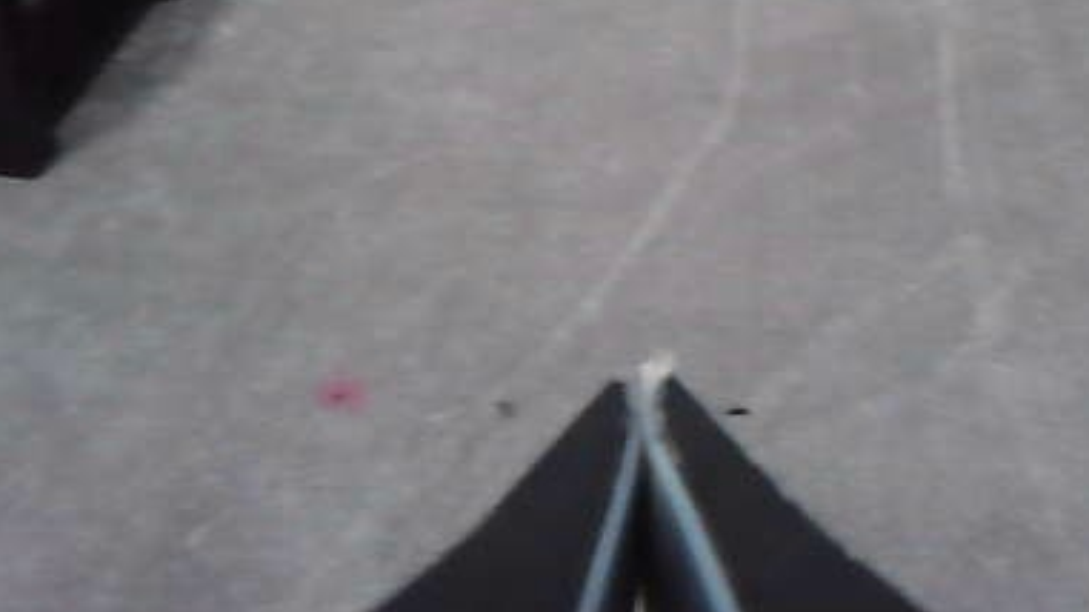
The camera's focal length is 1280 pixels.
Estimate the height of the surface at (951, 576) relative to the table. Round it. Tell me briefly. The surface at (951, 576) is 0 inches above the table.
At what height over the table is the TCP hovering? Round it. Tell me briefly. The tool tip's height over the table is 4 inches.
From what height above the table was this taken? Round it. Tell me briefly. The lens's height over the table is 8 inches.
